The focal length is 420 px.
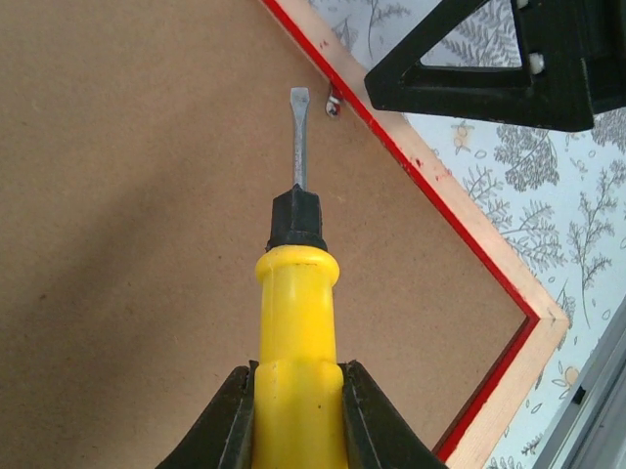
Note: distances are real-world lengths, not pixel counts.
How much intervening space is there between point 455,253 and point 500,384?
0.065 m

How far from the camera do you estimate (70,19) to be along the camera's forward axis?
0.173 meters

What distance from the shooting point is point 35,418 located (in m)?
0.135

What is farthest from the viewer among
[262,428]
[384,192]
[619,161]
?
[619,161]

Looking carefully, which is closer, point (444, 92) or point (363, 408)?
point (363, 408)

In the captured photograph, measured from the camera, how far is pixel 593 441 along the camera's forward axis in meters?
0.246

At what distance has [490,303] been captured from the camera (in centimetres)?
22.0

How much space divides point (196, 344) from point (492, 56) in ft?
0.856

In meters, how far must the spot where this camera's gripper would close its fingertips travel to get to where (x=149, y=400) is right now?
0.082

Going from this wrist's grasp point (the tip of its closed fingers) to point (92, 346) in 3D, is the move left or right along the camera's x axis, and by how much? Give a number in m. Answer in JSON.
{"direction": "left", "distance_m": 0.075}

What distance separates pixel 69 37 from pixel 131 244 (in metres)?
0.093

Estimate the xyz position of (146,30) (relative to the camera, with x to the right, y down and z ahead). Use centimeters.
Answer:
(-7.5, -9.1, 18.4)

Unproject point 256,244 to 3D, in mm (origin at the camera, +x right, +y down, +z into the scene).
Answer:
(-24, 4, 180)

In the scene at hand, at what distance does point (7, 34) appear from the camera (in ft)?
0.528

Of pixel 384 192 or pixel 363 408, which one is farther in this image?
pixel 384 192

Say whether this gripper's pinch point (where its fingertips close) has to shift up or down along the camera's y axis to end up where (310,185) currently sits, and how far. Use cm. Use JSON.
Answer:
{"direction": "up", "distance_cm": 5.7}

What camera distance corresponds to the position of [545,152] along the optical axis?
0.281 meters

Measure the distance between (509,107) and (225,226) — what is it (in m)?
0.116

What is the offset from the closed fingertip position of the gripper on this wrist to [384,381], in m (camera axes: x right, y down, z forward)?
(0.035, 0.031, 0.093)

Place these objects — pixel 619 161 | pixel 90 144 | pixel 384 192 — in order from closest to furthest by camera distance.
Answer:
pixel 90 144 → pixel 384 192 → pixel 619 161

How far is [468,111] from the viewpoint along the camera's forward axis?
16.2cm

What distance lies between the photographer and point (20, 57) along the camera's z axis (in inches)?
6.33

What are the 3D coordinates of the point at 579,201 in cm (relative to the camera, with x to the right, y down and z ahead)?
(17.2, -2.1, 28.2)

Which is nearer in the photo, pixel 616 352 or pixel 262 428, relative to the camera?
pixel 262 428

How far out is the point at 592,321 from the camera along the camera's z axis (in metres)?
0.261

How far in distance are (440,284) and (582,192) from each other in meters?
0.145

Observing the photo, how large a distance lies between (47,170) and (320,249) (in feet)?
0.398
